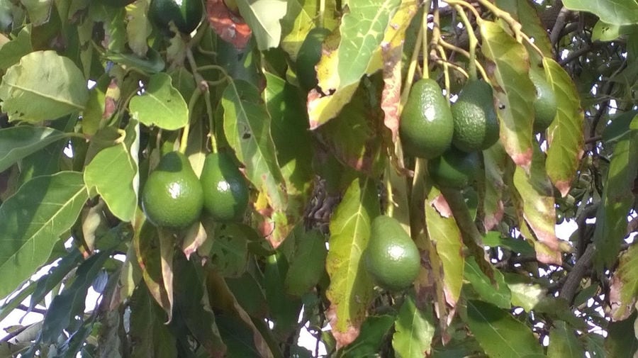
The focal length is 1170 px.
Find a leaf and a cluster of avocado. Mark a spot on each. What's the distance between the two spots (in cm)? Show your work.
Leaf: pixel (350, 260), depth ≈ 151.3 cm
Cluster of avocado: pixel (461, 126), depth ≈ 142.0 cm
Difference across the image ≈ 21.4 cm
Depth difference = 151.3 - 142.0 = 9.3 cm
Total distance = sqrt(difference across the image^2 + depth difference^2) = sqrt(21.4^2 + 9.3^2) = 23.3 cm
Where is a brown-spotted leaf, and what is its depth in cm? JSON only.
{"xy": [510, 91], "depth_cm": 143.5}
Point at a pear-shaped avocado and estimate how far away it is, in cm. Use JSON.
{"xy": [426, 121], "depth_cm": 136.8}
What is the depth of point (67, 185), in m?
1.50
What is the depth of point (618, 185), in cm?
187.0
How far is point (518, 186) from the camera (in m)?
1.58
